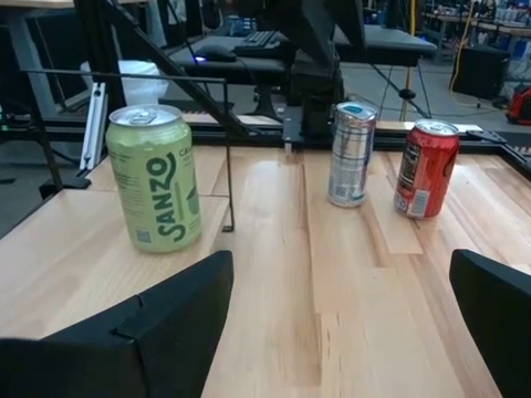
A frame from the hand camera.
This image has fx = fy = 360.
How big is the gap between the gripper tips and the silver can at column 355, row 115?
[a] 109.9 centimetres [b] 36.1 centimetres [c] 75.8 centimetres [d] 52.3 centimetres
b
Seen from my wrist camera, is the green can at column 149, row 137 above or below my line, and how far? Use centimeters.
Up by 0.5 centimetres.
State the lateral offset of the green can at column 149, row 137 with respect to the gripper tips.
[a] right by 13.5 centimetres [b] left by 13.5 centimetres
b
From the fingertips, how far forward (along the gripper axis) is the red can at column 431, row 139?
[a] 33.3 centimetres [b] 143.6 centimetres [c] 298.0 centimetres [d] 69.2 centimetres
a
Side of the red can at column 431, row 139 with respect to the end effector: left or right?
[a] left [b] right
b
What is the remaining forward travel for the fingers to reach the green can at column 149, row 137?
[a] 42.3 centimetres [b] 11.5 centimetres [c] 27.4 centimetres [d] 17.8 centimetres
d
